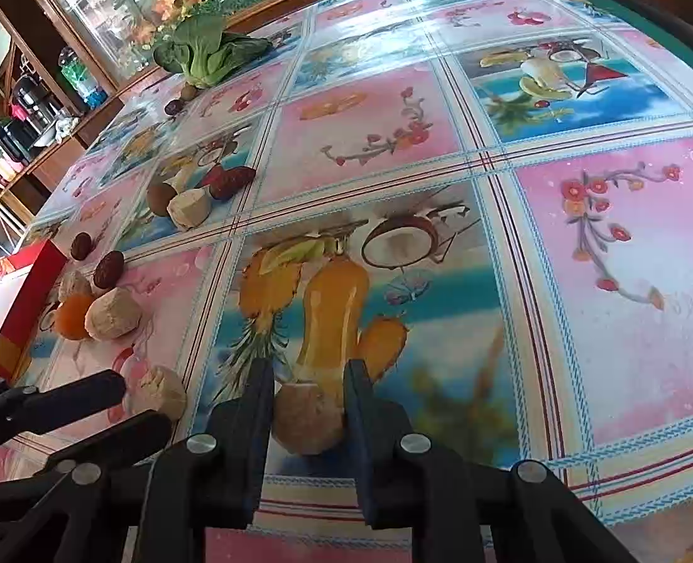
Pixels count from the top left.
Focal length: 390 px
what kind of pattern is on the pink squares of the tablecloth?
the pink squares have curved sprigs of reddish flowers printed on them.
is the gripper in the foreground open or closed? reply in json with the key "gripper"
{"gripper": "open"}
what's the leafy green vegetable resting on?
the patterned tablecloth
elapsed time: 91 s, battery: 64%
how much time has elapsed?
91 s
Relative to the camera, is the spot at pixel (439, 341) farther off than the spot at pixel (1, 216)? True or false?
false
